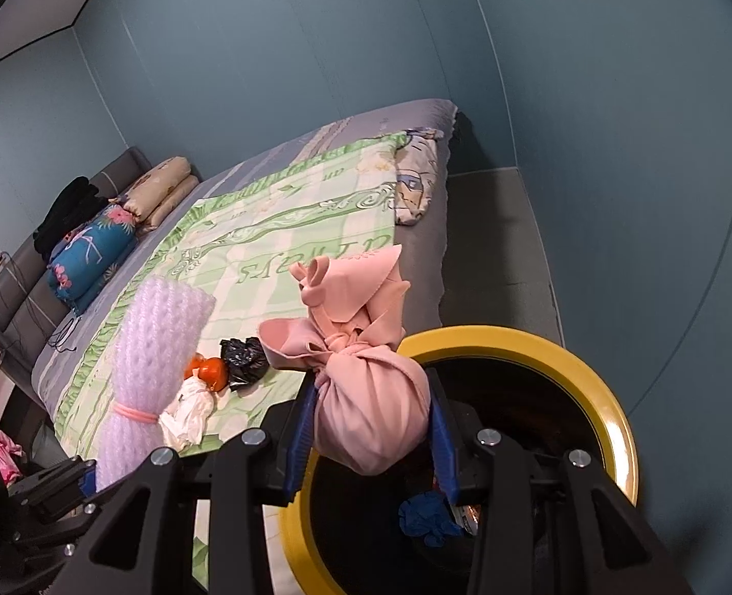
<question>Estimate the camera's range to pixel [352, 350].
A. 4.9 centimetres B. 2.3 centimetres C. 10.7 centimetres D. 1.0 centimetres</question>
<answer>C</answer>
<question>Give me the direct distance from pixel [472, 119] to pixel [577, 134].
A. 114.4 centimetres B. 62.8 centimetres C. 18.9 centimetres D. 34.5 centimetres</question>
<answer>A</answer>
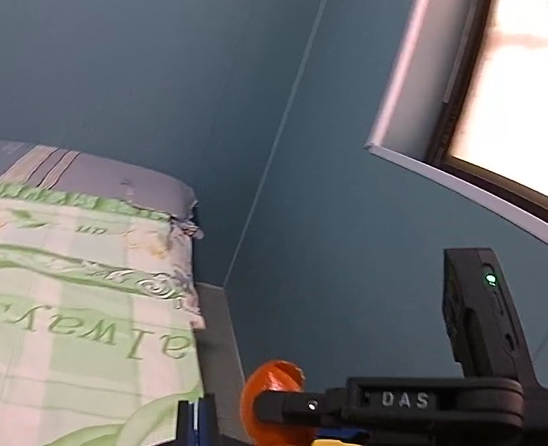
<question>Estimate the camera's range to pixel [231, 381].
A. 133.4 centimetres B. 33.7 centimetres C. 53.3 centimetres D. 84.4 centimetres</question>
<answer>A</answer>
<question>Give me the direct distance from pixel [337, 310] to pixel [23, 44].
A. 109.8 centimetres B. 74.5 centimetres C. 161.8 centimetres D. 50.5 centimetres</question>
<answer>C</answer>
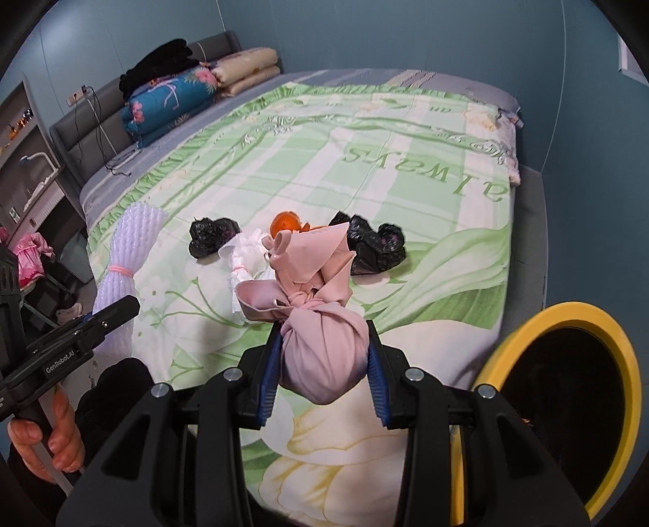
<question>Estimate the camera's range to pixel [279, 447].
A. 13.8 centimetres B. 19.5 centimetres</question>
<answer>B</answer>
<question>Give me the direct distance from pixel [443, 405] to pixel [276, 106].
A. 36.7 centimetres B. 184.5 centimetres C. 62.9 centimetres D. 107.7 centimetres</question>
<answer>D</answer>
